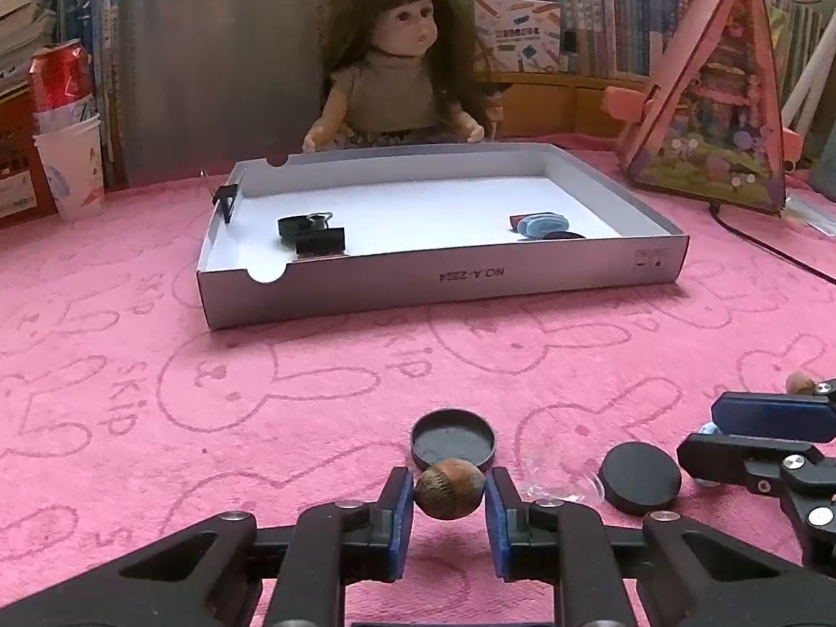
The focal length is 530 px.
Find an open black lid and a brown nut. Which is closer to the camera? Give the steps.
Open black lid: at (452, 439), depth ≈ 21.0 cm
Brown nut: at (449, 489), depth ≈ 15.1 cm
Depths: 15.1 < 21.0
Answer: brown nut
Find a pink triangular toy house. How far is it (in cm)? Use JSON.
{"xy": [714, 112], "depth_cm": 45.7}
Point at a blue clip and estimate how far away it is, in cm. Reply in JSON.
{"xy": [541, 223], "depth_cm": 37.2}
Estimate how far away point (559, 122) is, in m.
0.625
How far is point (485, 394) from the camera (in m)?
0.239
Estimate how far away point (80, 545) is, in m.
0.155
